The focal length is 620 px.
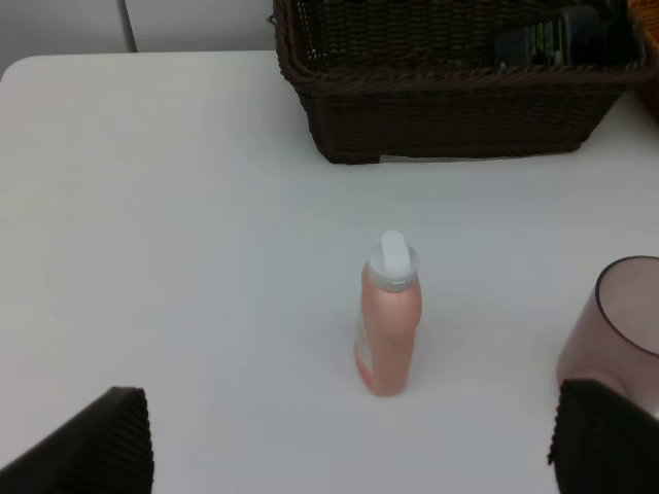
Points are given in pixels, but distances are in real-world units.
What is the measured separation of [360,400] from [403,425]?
0.030 metres

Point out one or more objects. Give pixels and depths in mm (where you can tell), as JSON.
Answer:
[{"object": "dark grey bottle", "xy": [561, 35], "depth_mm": 490}, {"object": "pink bottle", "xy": [390, 329], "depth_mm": 344}, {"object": "dark brown basket", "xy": [453, 124], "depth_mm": 497}, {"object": "mauve cup", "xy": [623, 320]}]

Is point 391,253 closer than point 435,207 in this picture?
Yes

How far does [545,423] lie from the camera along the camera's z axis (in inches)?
15.54

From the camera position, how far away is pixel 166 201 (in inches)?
19.91

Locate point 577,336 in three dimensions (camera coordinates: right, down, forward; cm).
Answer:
(14.4, 5.0, 37.3)

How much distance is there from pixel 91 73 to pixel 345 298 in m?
0.355

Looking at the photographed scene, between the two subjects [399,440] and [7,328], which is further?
[7,328]

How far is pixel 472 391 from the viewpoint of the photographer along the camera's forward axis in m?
0.407

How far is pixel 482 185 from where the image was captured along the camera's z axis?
0.527 m

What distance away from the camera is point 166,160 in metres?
0.536

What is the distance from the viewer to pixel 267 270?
464 mm

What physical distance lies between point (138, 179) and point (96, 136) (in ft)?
0.229

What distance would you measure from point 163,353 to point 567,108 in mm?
353

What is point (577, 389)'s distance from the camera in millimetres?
113

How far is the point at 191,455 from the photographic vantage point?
37.5cm

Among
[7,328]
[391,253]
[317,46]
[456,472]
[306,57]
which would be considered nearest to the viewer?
[391,253]

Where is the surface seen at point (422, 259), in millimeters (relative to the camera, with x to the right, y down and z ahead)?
(67, 7, 475)
